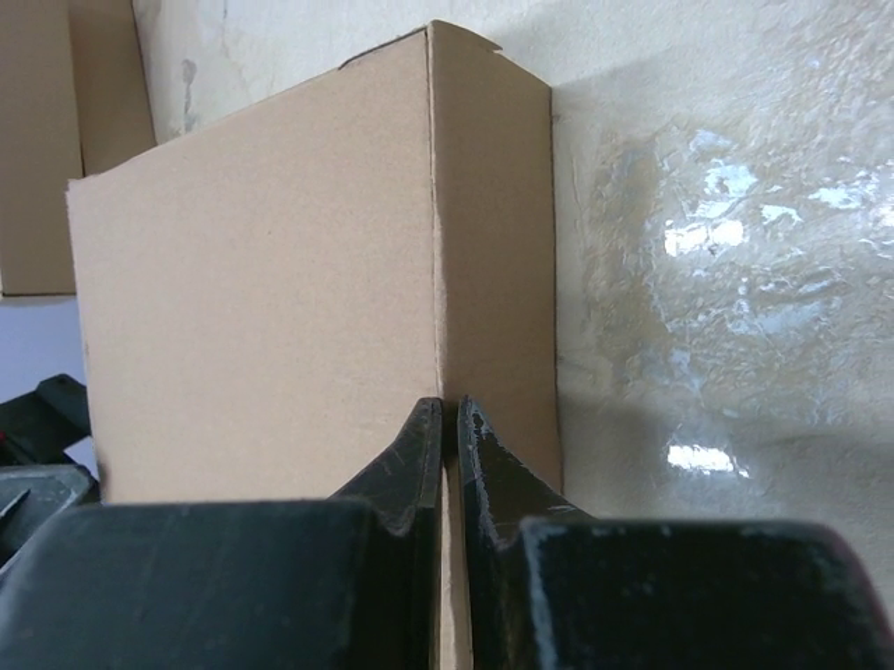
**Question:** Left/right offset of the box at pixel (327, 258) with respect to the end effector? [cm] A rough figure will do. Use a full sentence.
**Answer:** Taken left-right from the claw, the box at pixel (327, 258) is located 4 centimeters left.

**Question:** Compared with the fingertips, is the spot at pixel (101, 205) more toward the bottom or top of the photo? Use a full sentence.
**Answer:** The spot at pixel (101, 205) is nearer the top of the photo than the fingertips.

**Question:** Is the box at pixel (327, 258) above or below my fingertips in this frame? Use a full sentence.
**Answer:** The box at pixel (327, 258) appears above the fingertips in the frame.

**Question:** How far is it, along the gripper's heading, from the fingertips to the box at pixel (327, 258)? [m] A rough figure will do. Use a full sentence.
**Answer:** Only counting the approach direction, the box at pixel (327, 258) is forward of the fingertip plane by 0.04 meters.

